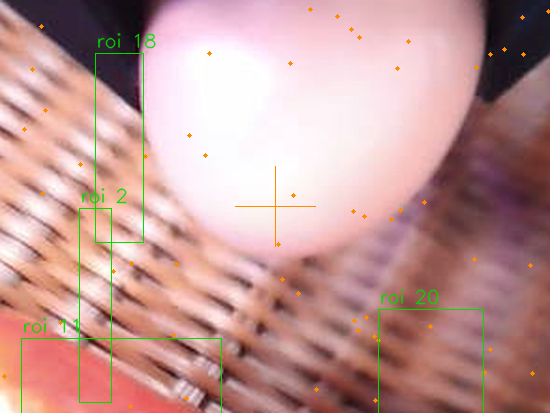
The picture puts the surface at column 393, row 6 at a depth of 8.6 cm.
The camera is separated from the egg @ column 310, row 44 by 8.5 cm.
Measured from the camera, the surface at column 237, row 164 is 9.1 cm away.
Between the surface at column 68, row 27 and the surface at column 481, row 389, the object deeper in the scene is the surface at column 481, row 389.
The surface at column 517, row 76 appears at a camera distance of 11.3 cm.
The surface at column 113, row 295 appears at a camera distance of 15.7 cm.
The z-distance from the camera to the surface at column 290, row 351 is 15.0 cm.
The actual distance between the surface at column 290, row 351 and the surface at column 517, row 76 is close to 6.4 cm.
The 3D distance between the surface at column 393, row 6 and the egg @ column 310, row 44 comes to 0.9 cm.
